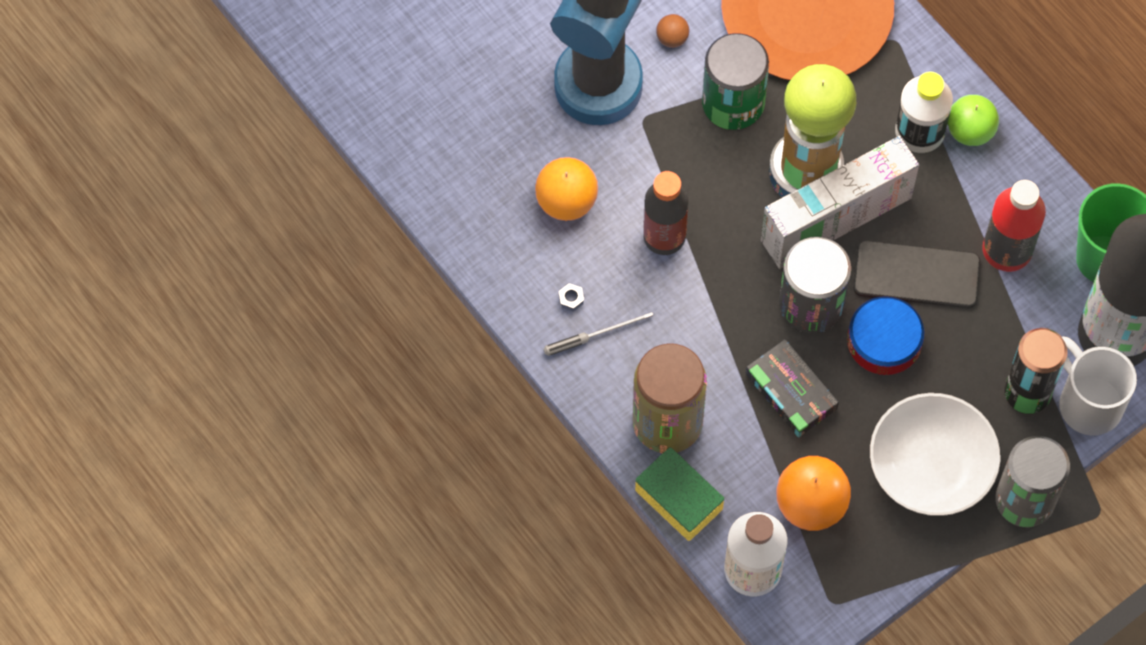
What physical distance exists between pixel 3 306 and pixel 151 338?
21.3 cm

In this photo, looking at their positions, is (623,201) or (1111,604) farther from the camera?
(1111,604)

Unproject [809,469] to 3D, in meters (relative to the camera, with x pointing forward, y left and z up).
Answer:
(3.301, -0.258, -0.161)

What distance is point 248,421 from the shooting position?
4.103 m

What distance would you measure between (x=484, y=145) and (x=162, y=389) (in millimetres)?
801

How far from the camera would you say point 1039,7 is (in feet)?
13.035

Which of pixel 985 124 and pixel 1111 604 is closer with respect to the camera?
pixel 985 124

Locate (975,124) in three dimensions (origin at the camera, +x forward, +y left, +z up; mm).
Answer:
(3484, -464, 228)

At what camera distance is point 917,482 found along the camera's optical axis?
336.7cm

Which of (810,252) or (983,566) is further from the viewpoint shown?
(983,566)

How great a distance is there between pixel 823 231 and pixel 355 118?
56.8 cm

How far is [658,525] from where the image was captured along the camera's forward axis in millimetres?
3355

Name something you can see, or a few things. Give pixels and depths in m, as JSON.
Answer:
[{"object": "screwdriver", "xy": [584, 337], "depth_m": 3.428}, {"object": "nut", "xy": [570, 290], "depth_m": 3.455}]

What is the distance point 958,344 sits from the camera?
3.435 metres

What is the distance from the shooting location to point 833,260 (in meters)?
3.355

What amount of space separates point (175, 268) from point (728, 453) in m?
1.105

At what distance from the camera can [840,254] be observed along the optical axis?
132.20 inches

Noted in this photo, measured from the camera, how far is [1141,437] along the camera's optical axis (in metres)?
4.084
